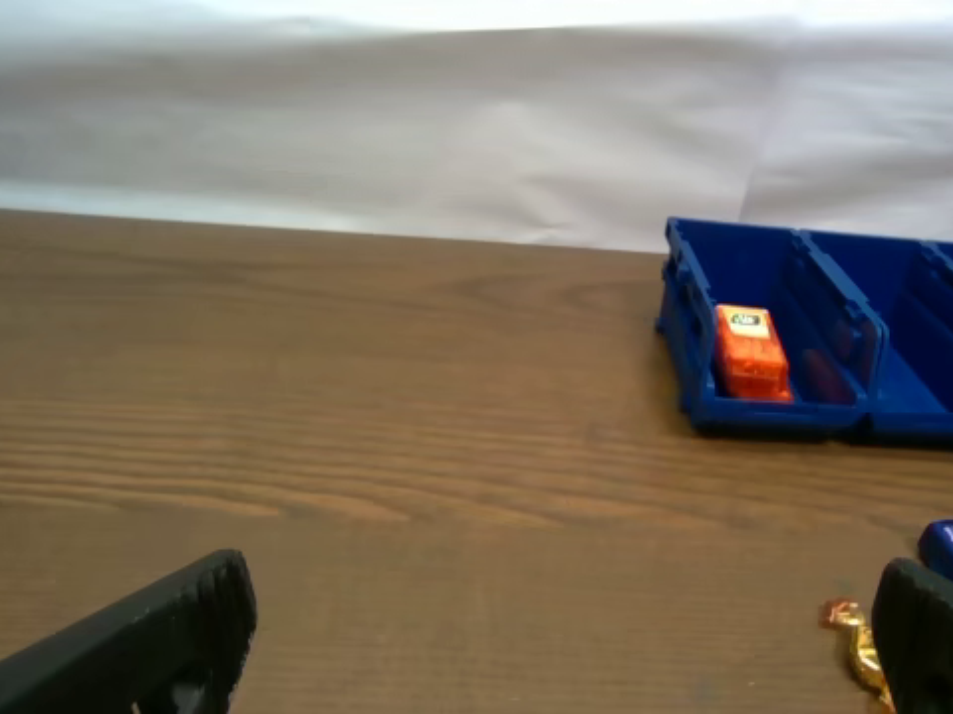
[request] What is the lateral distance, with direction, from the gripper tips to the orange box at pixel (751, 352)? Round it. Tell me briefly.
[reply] About 10 cm to the right.
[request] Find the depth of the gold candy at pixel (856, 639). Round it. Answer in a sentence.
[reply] That's 28 cm.
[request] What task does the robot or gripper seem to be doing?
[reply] Probably sorting small items into bins.
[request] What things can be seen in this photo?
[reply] There are joined blue bins, a small orange box with a pale label, a shiny gold-wrapped item, part of a blue object, black gripper fingers, a wooden table and a white backdrop.
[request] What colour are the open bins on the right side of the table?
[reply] The open bins are dark blue.
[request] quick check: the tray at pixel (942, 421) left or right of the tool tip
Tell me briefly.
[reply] From what I can see, right.
